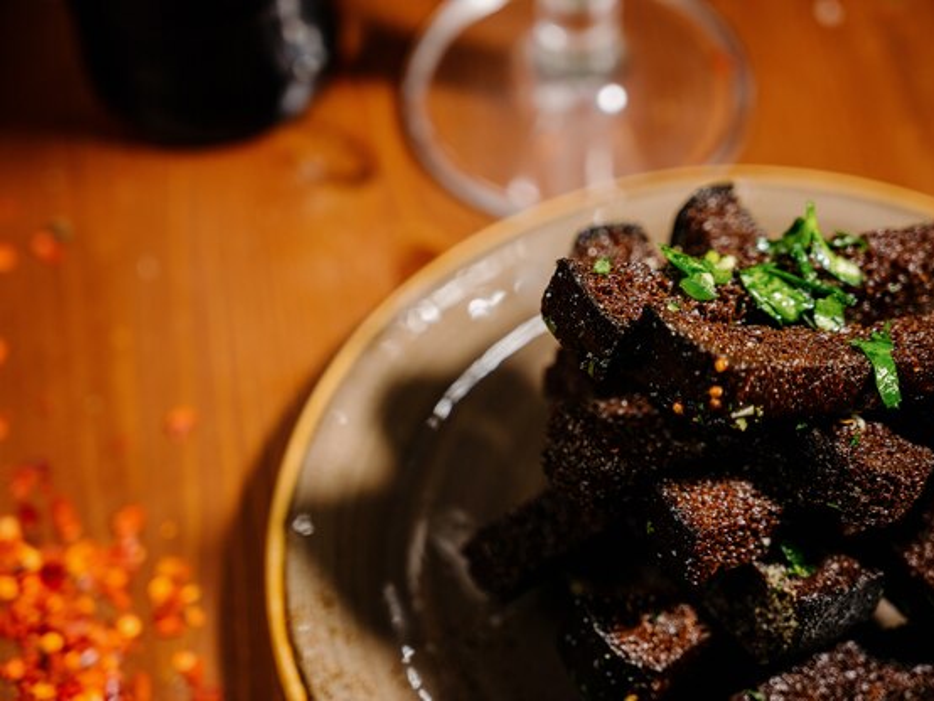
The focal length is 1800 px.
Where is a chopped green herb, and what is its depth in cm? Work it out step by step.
Position in the image: (813, 250)
Opposite edges: (786, 231), (860, 283)
Apparent span = √((860 - 786)² + (283 - 231)²) = 90 px
Actual span ≈ 1.6 cm
Depth = focal length × actual span / apparent span = 1800 × 1.6 / 90 = 32.0 cm
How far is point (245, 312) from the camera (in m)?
0.400
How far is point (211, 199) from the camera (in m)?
0.421
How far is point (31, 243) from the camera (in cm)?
41.4
